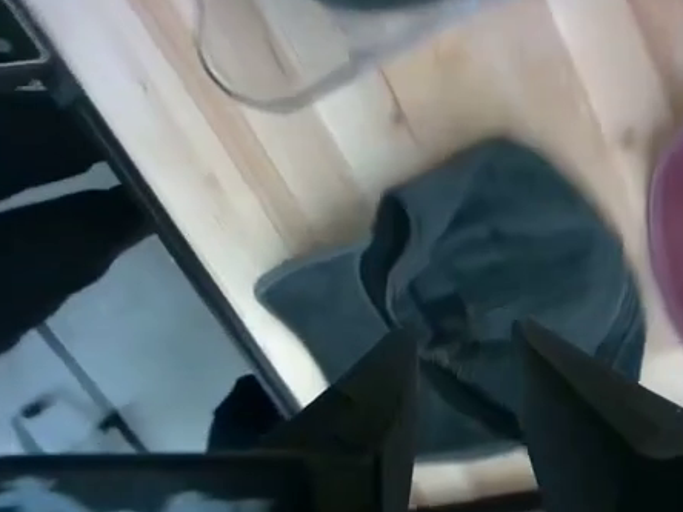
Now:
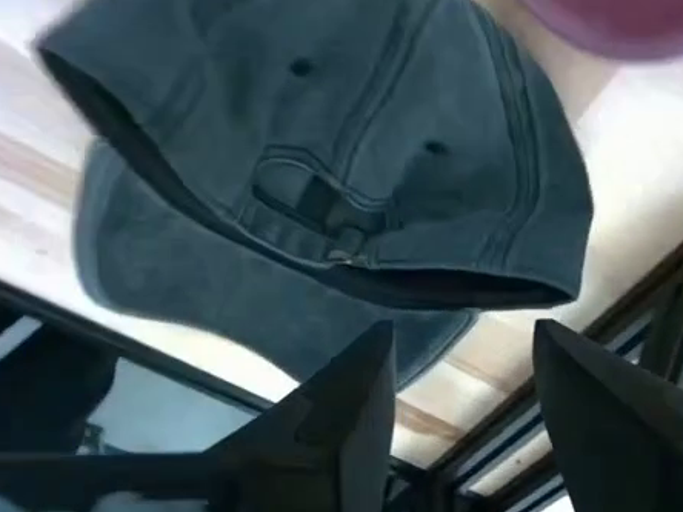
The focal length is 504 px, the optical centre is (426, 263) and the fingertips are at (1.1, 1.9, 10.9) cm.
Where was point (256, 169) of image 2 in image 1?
[425, 270]
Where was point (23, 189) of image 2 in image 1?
[241, 179]
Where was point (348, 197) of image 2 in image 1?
[472, 322]
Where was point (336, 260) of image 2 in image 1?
[438, 352]
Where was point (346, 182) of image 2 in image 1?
[480, 315]
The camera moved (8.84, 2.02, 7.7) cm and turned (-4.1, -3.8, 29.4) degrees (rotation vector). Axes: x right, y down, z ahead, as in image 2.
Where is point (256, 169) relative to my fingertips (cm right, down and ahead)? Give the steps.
In image 1: (425, 270)
Lens distortion: small
With the camera's turn undone = (425, 270) rotated by (4.1, 3.8, -29.4) degrees = (452, 227)
Disparity in x = 452 - 256 = 196 px
Pixels from centre = 452 - 426 = 26 px
Depth = (focal length * move right - pixels from centre * move ahead) / disparity = (504 * 8.84 - 26 * 7.7) / 196 = (4455.36 - 200.2) / 196 = 4255.16 / 196 = 21.7 cm
Right of the camera = (x - centre x) * depth / focal length = (256 - 426) * 21.7 / 504 = -7.3 cm
Down from the camera = (y - centre y) * depth / focal length = (169 - 263) * 21.7 / 504 = -4.0 cm
Offset = (right, down, depth) - fingertips = (-7.3, -4.0, 21.7) - (1.1, 1.9, 10.9) = (-8.4, -5.9, 10.8) cm
Between the fingers? no
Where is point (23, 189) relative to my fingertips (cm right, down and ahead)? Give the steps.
In image 1: (241, 179)
Lens distortion: small
With the camera's turn undone = (241, 179) rotated by (4.1, 3.8, -29.4) degrees = (250, 238)
Disparity in x = 250 - 23 = 227 px
Pixels from centre = 250 - 426 = -176 px
Depth = (focal length * move right - pixels from centre * move ahead) / disparity = (504 * 8.84 - (-176) * 7.7) / 227 = (4455.36 - (-1355.2)) / 227 = 5810.56 / 227 = 25.6 cm
Right of the camera ≈ -20.8 cm
Down from the camera ≈ -3.8 cm
Offset = (right, down, depth) - fingertips = (-20.8, -3.8, 25.6) - (1.1, 1.9, 10.9) = (-21.9, -5.7, 14.7) cm
Between the fingers? no
